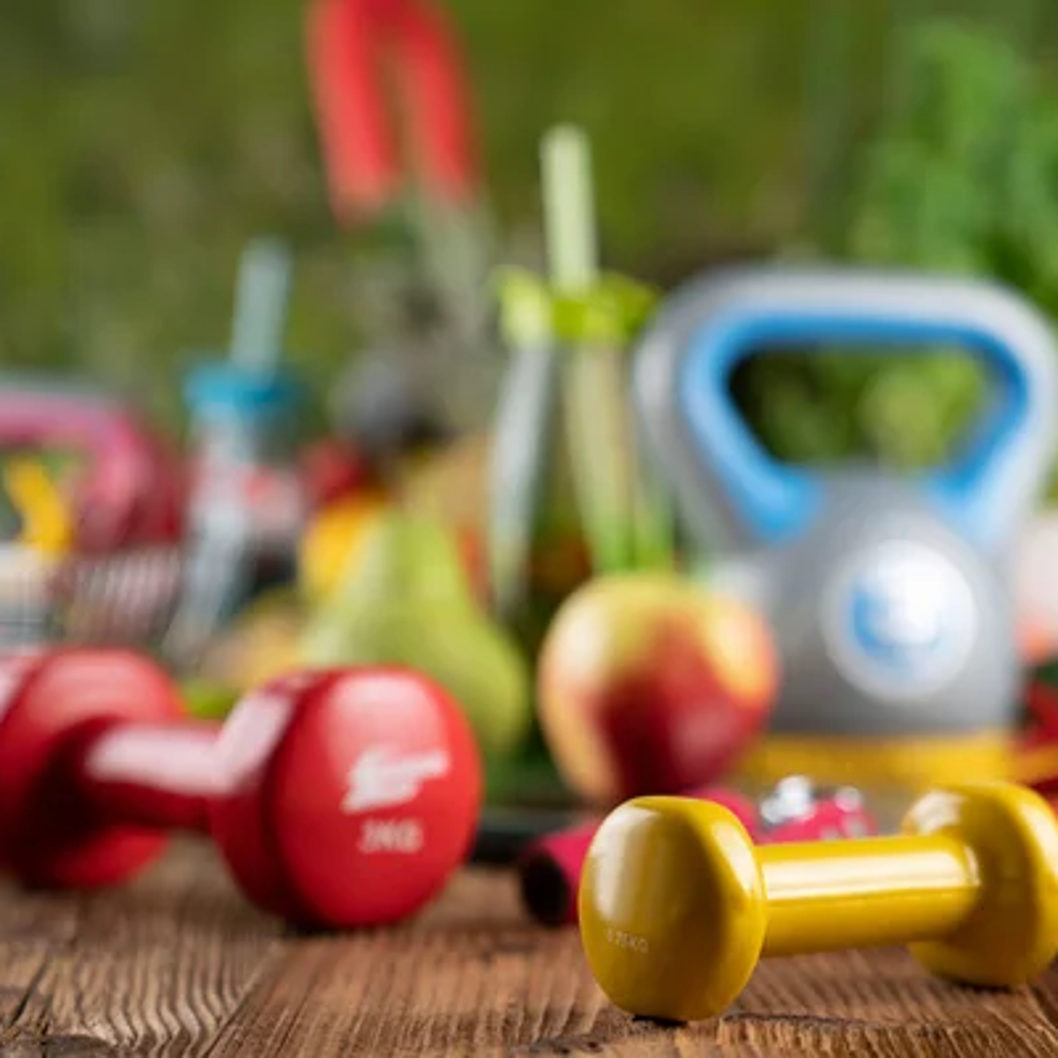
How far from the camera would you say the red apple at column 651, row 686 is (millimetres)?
Roughly 1092 millimetres from the viewpoint.
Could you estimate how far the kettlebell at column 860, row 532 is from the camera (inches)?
The kettlebell at column 860, row 532 sits about 46.7 inches away.
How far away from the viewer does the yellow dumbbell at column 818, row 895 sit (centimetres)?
About 74.7 centimetres.
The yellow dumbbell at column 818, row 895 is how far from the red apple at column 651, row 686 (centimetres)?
Estimated: 35.1 centimetres.
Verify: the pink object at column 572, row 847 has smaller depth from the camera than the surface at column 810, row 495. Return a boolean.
True
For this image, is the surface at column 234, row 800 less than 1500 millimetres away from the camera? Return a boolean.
True
